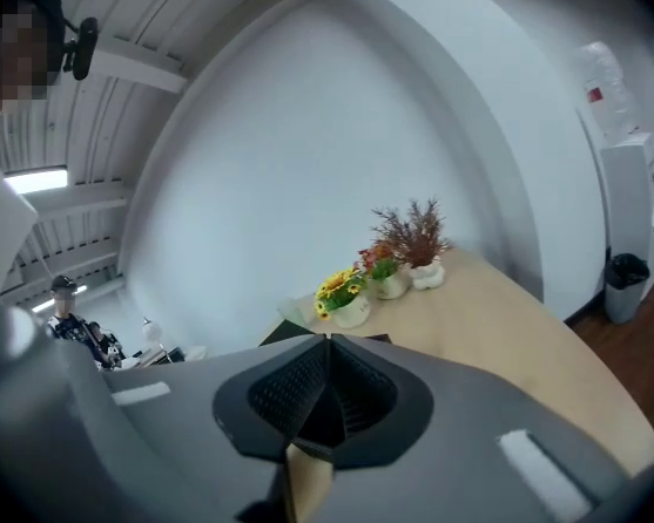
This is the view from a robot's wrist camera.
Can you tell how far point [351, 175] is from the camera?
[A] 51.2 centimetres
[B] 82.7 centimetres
[B] 82.7 centimetres
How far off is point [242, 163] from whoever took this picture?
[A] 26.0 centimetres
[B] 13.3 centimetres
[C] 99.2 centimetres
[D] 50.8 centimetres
[C] 99.2 centimetres
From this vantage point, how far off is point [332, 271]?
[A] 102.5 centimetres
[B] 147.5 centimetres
[A] 102.5 centimetres
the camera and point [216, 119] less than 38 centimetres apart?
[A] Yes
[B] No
[B] No
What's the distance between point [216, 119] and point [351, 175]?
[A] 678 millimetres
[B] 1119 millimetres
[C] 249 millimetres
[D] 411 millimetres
[B] 1119 millimetres
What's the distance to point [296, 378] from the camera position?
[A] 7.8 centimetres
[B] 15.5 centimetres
[A] 7.8 centimetres
